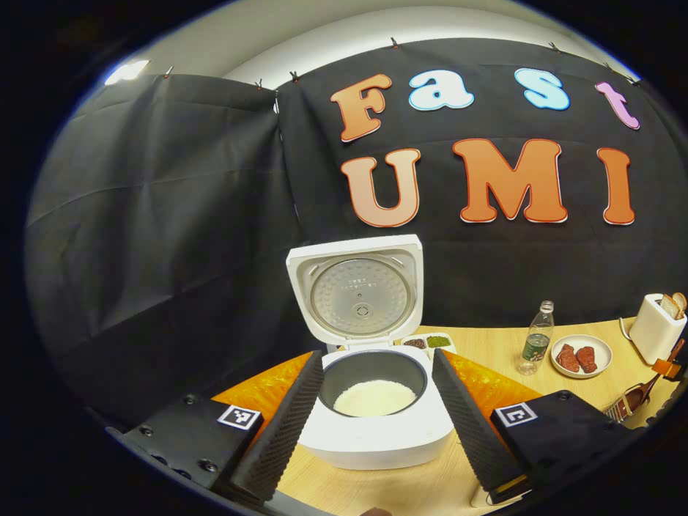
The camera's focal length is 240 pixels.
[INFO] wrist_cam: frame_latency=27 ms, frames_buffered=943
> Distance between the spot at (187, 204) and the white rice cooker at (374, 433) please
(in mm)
817 millimeters.
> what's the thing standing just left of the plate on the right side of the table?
It's a clear bottle with a green label.
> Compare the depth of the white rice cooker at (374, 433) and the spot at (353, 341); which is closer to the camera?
The white rice cooker at (374, 433).
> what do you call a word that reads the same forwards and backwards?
a palindrome
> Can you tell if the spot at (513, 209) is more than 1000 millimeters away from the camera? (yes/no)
No.
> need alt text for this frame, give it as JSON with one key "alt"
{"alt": "Fisheye view from a gripper facing an open white appliance on a wooden table, with colorful letters on a black curtain behind"}
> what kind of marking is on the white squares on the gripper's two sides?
black-and-white fiducial tags
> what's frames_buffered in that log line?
The log shows 943 frames buffered.
